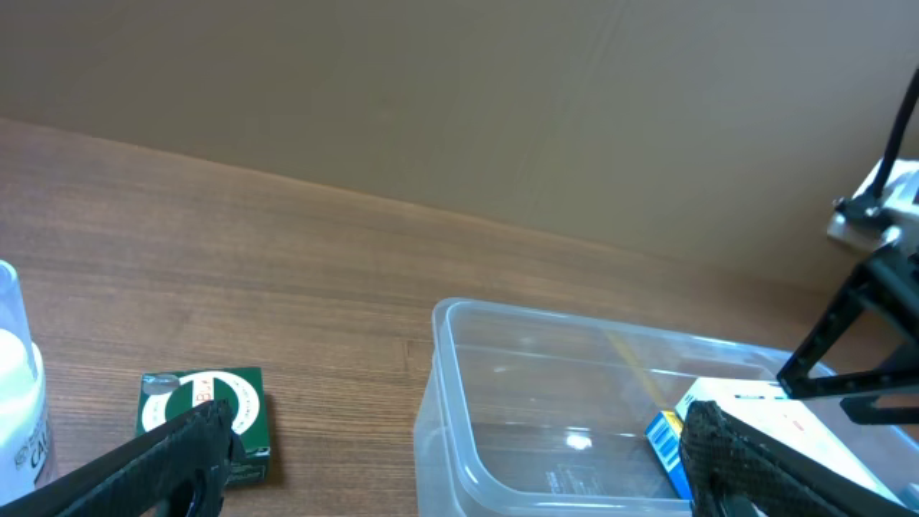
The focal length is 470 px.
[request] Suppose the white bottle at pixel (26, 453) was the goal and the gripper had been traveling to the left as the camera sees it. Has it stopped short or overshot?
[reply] stopped short
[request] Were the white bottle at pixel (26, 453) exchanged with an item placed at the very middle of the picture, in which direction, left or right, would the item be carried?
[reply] left
